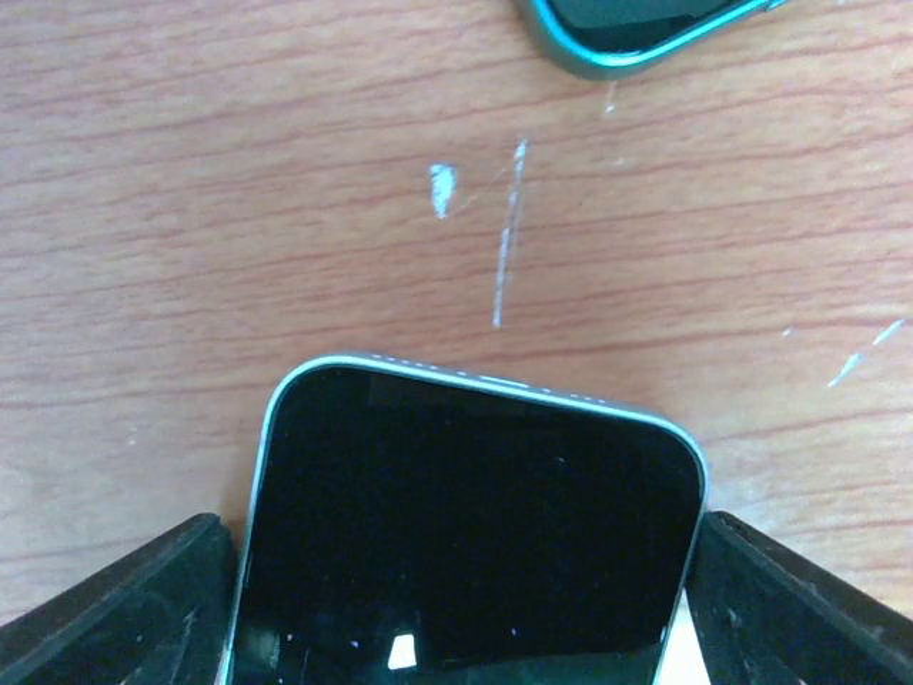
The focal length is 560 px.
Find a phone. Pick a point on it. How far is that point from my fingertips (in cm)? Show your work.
Where the fingertips would meet: at (459, 548), depth ≈ 9.5 cm
Phone: at (454, 527), depth ≈ 9.2 cm
Forward = object depth - fingertip depth = 9.2 - 9.5 = -0.3 cm
Right of the fingertips ≈ -0.1 cm
Down from the fingertips ≈ -0.5 cm
Distance = √(forward² + right² + down²) = √((-0.3)² + (-0.1)² + (-0.5)²) = 0.6 cm
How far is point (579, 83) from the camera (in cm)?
8.6
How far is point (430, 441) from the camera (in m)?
0.090
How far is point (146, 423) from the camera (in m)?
0.096
